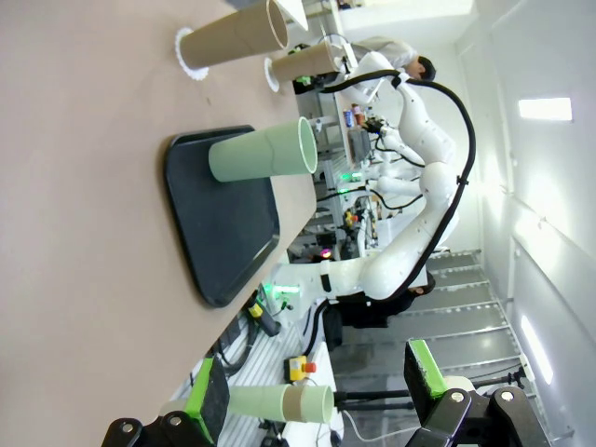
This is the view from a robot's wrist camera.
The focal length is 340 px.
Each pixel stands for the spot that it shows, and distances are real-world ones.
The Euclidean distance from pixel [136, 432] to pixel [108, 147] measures one foot.
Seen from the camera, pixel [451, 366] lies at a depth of eleven feet.
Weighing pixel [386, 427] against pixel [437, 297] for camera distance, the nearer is pixel [386, 427].
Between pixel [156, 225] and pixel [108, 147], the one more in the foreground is pixel [108, 147].
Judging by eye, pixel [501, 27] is nine feet from the camera.
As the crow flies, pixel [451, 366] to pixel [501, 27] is twelve feet.
